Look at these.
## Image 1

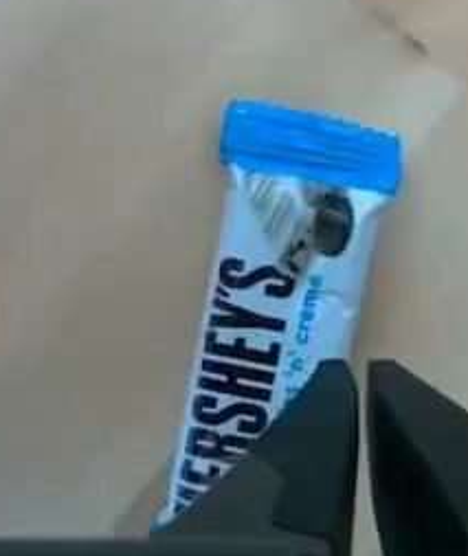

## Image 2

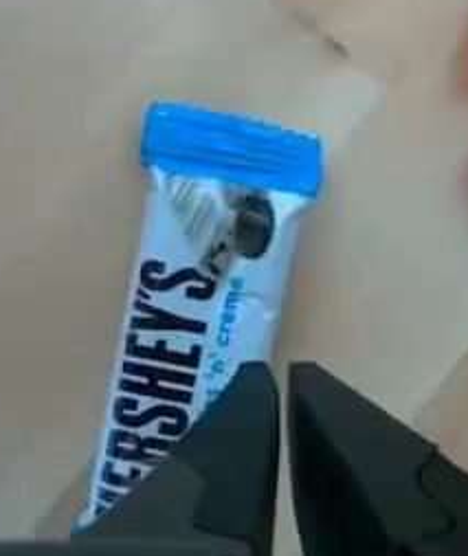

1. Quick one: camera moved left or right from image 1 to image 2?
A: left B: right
B
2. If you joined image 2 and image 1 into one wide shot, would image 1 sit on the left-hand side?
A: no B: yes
B
